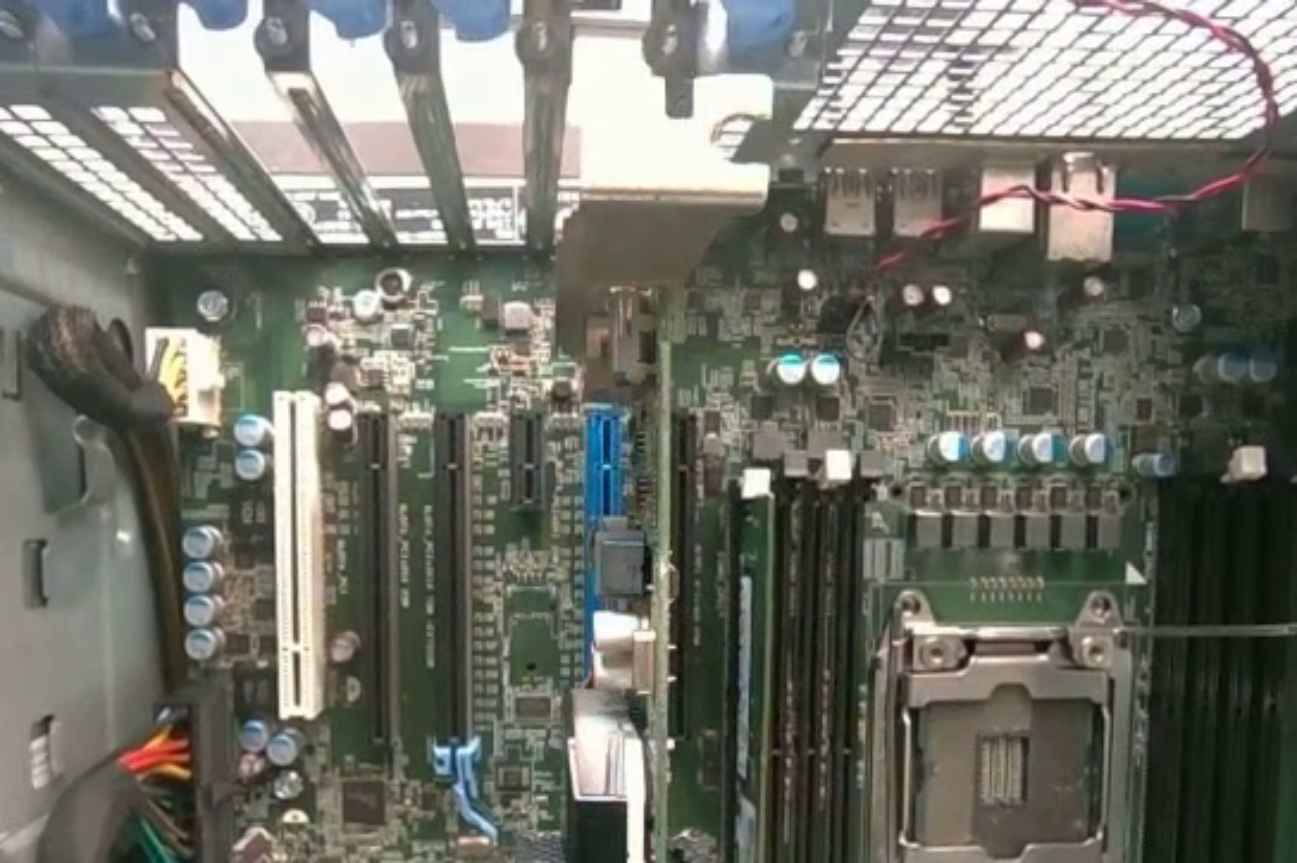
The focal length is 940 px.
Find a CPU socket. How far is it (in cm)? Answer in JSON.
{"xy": [1002, 723], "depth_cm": 26.6}
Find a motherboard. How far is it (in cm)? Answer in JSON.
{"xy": [954, 480], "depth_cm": 26.3}
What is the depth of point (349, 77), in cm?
15.1
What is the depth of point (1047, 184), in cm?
23.1
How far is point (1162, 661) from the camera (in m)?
0.266
